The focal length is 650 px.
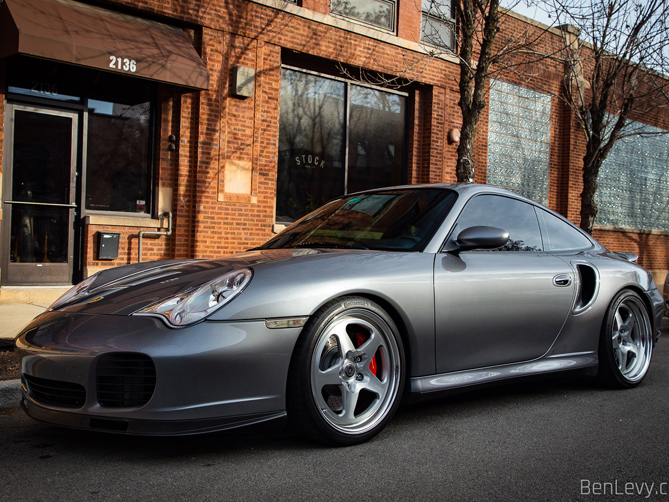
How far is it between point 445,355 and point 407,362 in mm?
252

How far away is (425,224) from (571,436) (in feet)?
4.76

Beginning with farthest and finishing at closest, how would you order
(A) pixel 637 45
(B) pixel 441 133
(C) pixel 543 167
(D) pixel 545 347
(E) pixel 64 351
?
(C) pixel 543 167
(B) pixel 441 133
(A) pixel 637 45
(D) pixel 545 347
(E) pixel 64 351

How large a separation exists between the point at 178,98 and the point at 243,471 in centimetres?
780

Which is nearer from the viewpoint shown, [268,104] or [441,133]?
[268,104]

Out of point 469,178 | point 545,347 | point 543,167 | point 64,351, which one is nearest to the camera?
point 64,351

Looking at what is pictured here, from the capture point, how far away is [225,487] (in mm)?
2658

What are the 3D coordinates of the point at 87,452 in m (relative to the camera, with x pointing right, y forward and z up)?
(-1.19, 3.09, -0.97)

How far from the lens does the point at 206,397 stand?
283cm

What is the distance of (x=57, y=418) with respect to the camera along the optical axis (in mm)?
2959

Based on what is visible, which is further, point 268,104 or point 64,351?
point 268,104

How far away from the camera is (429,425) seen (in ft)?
12.2

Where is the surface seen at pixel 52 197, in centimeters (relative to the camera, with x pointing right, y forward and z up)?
(-390, 891, 75)

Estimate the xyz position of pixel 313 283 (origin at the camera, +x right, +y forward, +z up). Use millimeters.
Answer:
(-101, 3152, -160)

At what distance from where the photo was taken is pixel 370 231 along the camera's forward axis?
4.01m

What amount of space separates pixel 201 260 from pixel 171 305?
3.08ft

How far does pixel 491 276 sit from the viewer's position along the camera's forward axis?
3927 mm

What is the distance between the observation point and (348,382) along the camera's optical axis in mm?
3245

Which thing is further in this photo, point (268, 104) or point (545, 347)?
point (268, 104)

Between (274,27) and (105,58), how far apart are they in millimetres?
3202

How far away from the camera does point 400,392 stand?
3.43 metres

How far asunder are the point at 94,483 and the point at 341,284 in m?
1.42

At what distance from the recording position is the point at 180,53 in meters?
9.07
